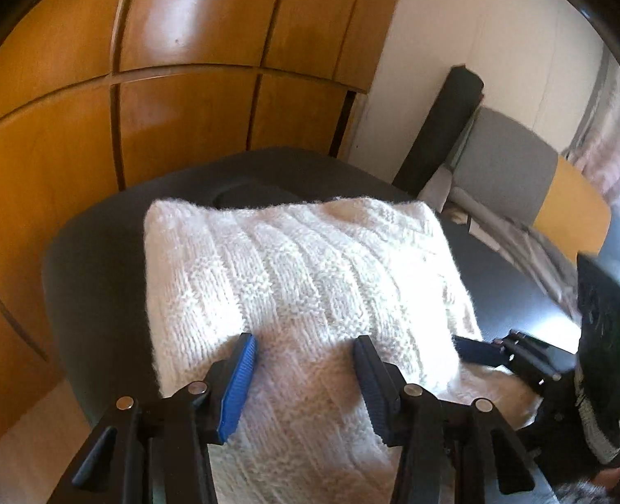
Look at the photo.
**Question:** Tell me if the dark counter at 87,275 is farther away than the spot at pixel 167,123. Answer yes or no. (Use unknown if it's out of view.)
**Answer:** No.

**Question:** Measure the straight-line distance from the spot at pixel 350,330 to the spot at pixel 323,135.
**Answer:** 1.031 metres.

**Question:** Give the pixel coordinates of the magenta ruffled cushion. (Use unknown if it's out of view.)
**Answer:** unknown

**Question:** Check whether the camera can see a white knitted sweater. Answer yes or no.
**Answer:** Yes.

